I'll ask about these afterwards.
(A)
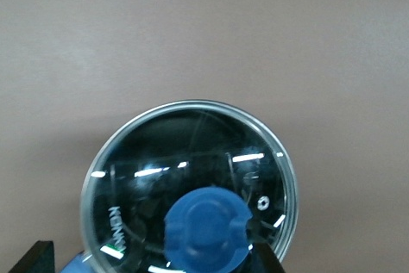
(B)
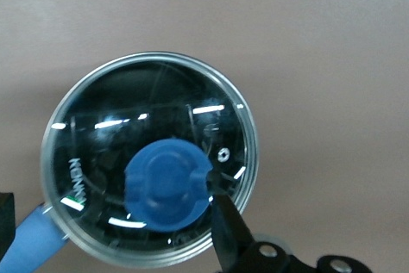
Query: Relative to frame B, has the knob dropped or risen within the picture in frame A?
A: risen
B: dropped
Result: B
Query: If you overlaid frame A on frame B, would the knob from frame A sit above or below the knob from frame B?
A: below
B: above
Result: A
